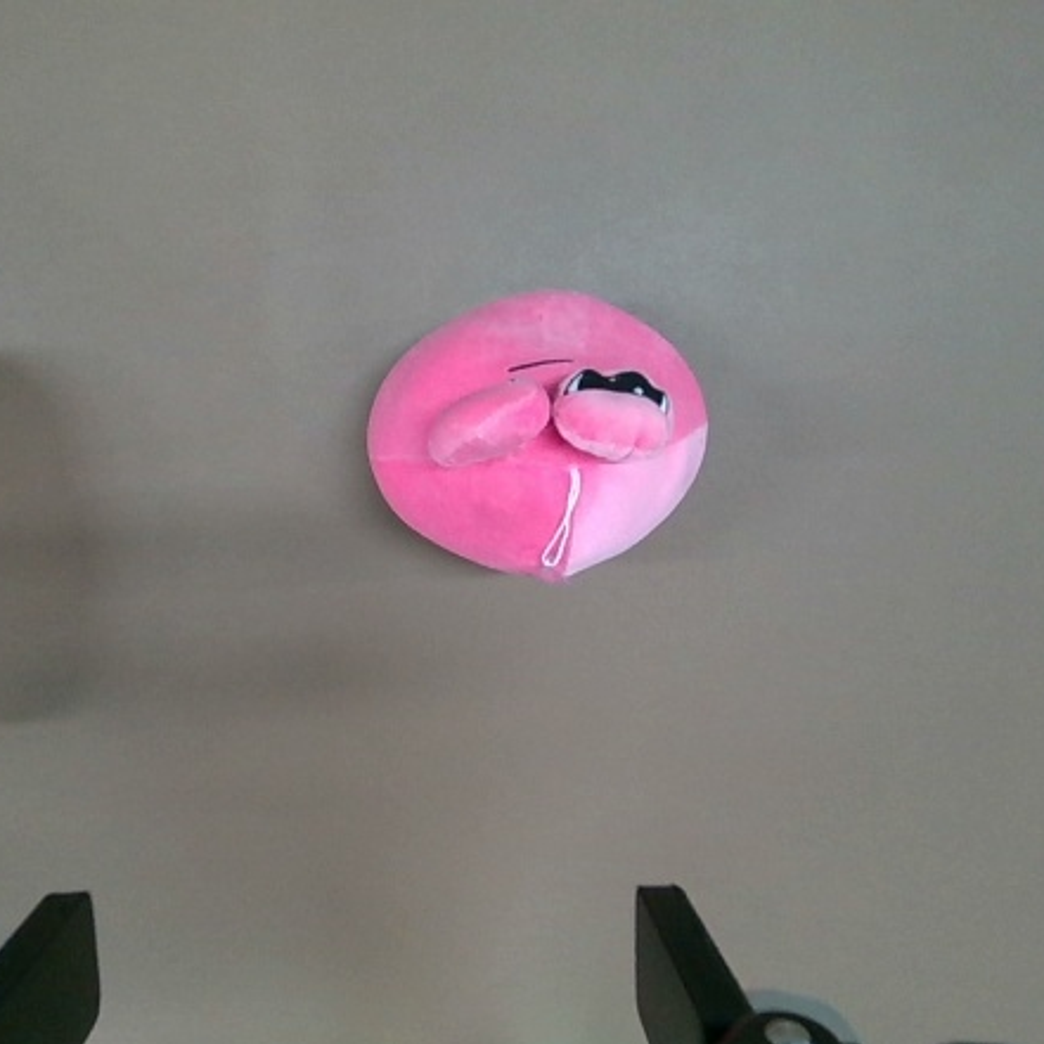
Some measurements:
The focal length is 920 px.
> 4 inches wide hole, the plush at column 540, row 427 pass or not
No
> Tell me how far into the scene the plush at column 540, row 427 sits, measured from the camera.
About 43.5 centimeters
